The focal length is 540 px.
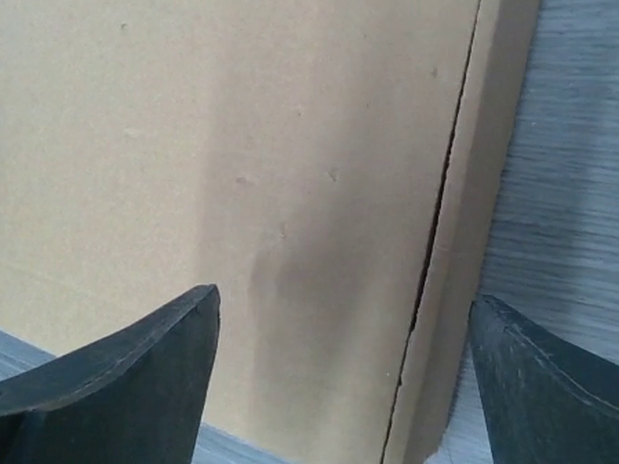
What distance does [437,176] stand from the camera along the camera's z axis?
14.1 cm

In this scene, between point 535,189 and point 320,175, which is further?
point 535,189

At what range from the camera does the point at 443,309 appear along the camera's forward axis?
5.90 inches

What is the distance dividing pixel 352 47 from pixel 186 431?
0.11m

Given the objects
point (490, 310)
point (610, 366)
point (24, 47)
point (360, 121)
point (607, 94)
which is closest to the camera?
point (610, 366)

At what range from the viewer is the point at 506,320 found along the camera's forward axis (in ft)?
0.38

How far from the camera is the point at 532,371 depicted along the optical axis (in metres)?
0.10

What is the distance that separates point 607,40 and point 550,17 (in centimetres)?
2.1

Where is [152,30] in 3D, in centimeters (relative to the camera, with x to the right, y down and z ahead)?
(-5.4, -6.9, 19.1)

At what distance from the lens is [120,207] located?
0.20 meters

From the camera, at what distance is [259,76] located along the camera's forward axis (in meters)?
0.17

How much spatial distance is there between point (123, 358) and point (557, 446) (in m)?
0.07

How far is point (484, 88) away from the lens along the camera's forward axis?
140mm

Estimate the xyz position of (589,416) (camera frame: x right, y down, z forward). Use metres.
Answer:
(0.040, 0.026, 0.073)

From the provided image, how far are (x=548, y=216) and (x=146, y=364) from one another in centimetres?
14.4

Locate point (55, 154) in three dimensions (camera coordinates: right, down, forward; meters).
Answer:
(-0.096, -0.029, 0.212)

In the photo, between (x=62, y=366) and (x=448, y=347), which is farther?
(x=448, y=347)

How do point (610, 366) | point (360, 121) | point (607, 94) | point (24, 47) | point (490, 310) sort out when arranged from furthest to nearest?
point (24, 47), point (607, 94), point (360, 121), point (490, 310), point (610, 366)

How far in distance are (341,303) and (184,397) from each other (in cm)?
5.0

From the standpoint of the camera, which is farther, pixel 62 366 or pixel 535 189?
pixel 535 189

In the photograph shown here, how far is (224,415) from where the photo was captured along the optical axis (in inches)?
6.70

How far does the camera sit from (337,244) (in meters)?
0.15

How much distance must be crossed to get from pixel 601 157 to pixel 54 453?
0.581 ft
